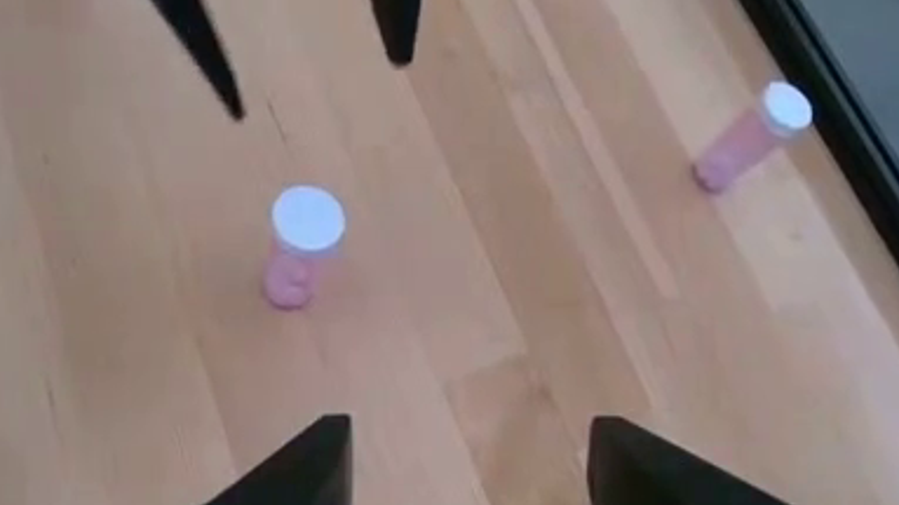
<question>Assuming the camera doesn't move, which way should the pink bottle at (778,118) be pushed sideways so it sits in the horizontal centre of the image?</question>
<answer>Left.</answer>
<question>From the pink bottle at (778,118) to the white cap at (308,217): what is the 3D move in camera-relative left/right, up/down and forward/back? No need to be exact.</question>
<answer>Left 8 inches, down 2 inches, back 3 inches.</answer>
